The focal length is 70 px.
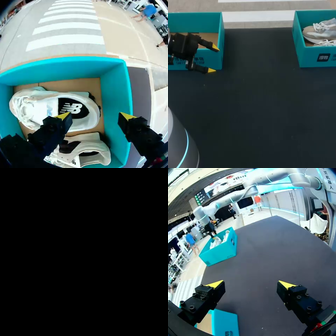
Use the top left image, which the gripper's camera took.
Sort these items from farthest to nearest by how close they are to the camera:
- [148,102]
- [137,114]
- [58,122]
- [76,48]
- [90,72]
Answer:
1. [76,48]
2. [148,102]
3. [137,114]
4. [90,72]
5. [58,122]

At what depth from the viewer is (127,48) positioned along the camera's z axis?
1244 millimetres

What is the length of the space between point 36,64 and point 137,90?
37.1 cm

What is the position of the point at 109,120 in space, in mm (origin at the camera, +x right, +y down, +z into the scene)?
(71, 109, 189)

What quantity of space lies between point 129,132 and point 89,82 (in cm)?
19.3

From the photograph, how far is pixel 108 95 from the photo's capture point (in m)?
0.191

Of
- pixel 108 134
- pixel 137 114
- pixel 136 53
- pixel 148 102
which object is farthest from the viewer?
pixel 136 53

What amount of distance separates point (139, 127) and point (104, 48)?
1.294 meters

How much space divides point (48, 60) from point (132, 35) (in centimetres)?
224.2

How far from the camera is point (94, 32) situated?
1114mm

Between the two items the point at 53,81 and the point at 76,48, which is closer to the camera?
the point at 53,81

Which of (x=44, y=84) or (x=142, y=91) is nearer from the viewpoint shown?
(x=44, y=84)

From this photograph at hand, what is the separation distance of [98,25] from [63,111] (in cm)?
166.1

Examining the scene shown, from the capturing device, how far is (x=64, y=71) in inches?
5.75

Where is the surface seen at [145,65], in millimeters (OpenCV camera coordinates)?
(1443, -457, 1273)

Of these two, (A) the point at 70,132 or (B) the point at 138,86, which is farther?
(B) the point at 138,86

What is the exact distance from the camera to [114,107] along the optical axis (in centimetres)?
16.1

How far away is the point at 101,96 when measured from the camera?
0.238 m

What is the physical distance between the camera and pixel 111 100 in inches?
6.76

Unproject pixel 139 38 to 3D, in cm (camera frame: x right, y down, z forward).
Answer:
(152.6, -135.7, 139.3)

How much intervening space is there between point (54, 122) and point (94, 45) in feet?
4.014

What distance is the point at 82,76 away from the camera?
21.0cm

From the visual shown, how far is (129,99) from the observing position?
110 millimetres
